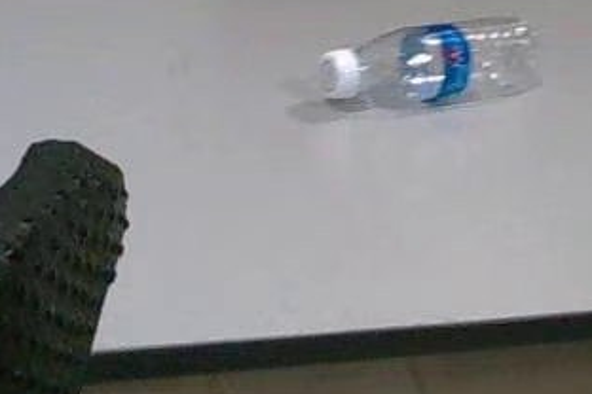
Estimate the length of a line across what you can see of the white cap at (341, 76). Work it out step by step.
Real span ≈ 2.8 cm
Opposite edges: (341, 50), (341, 97)
Apparent span = 97 - 50 = 47 px
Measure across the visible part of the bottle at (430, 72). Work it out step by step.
Real span ≈ 4.6 cm
Opposite edges: (425, 27), (434, 102)
Apparent span = √((434 - 425)² + (102 - 27)²) = 76 px
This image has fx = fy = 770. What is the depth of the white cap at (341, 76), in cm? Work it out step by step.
Distance from the camera = focal length · real span / apparent span = 770 · 2.8 / 47 = 45.9 cm
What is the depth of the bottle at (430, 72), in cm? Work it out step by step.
Distance from the camera = focal length · real span / apparent span = 770 · 4.6 / 76 = 46.6 cm
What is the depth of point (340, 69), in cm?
44.7
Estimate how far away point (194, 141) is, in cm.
40.5
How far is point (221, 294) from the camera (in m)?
0.300
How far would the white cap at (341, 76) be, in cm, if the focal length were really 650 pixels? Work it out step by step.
Distance from the camera = focal length · real span / apparent span = 650 · 2.8 / 47 = 38.7 cm
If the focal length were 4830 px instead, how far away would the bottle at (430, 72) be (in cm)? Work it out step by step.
Distance from the camera = focal length · real span / apparent span = 4830 · 4.6 / 76 = 292.3 cm
